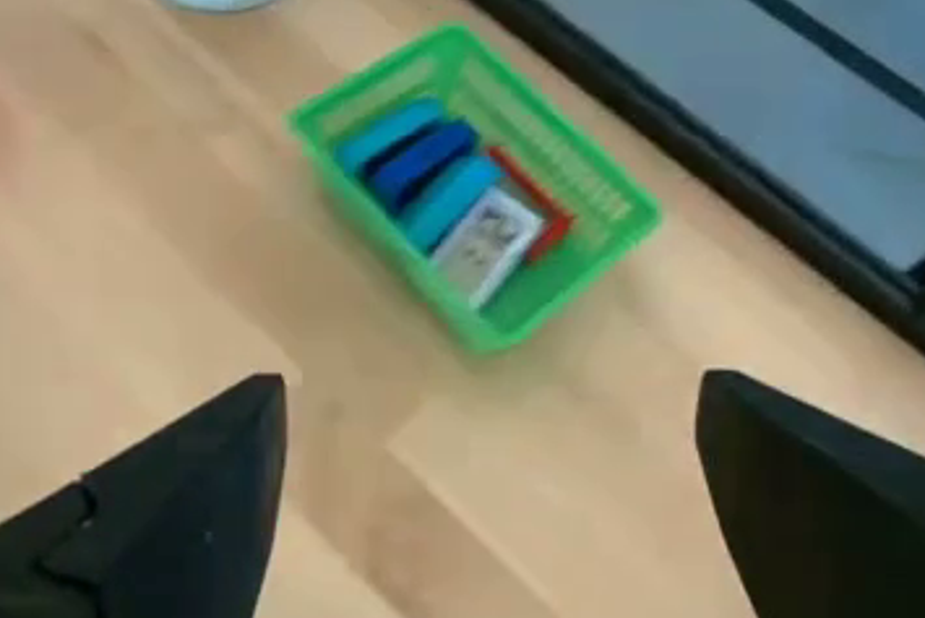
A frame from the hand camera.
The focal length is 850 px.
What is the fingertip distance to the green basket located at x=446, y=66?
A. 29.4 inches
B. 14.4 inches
B. 14.4 inches
